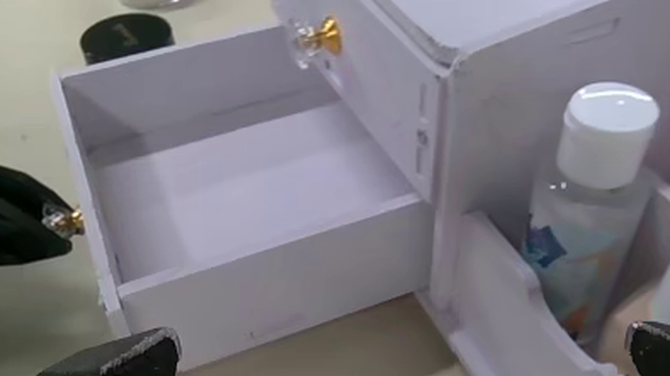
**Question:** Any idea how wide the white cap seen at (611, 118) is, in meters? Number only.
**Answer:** 0.021

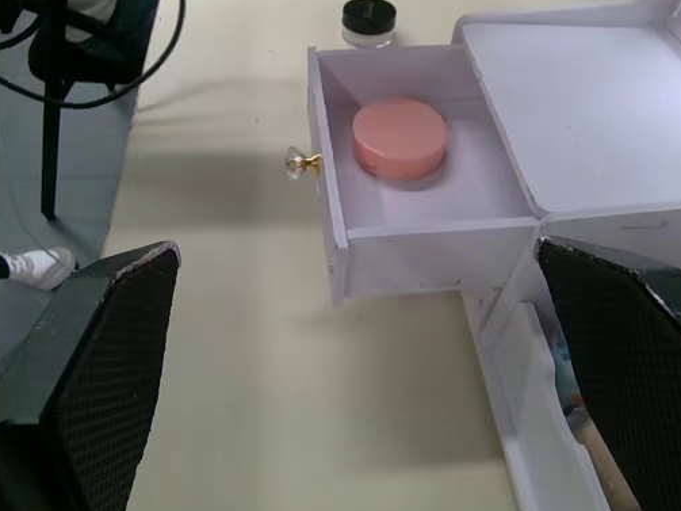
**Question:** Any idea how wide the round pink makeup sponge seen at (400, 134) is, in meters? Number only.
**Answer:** 0.052

